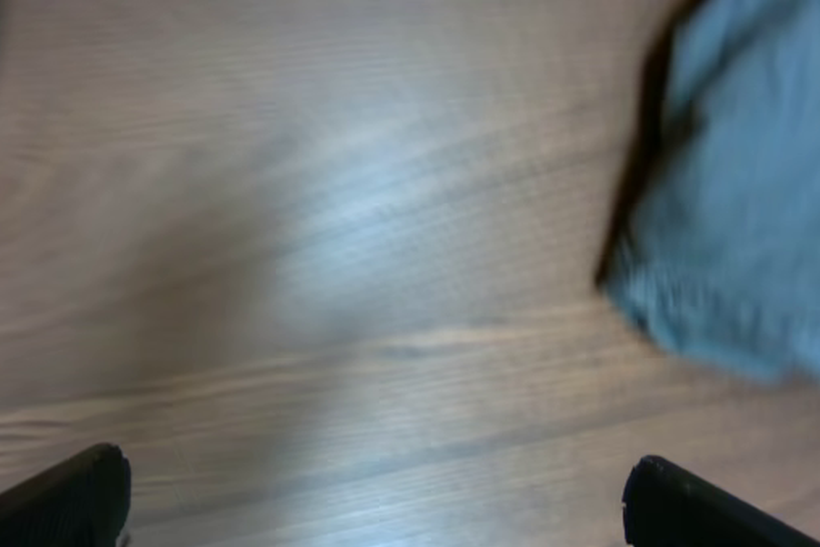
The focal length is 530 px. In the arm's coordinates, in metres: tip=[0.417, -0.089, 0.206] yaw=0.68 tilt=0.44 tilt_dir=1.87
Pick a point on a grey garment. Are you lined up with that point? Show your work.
Grey garment: pixel (754, 268)
Spot straight below the gripper: (316, 329)
Error right in the image: about 0.251 m
Error up in the image: about 0.038 m
Image right, in the arm's axes = (cos(yaw), sin(yaw)) = (cos(0.68), sin(0.68)) = (0.778, 0.629)
Image up, in the arm's axes = (-sin(yaw), cos(yaw)) = (-0.629, 0.778)
Move = error right * image right + error up * image up = 0.251 * (0.778, 0.629) + 0.038 * (-0.629, 0.778) = (0.171, 0.187) m
Goal = tip + move = (0.417, -0.089) + (0.171, 0.187) = (0.588, 0.098) m
Distance to move = sqrt(0.171^2 + 0.187^2) = 0.253 m
Lined up (within 0.02 m)? 0.253 >= 0.02, so no
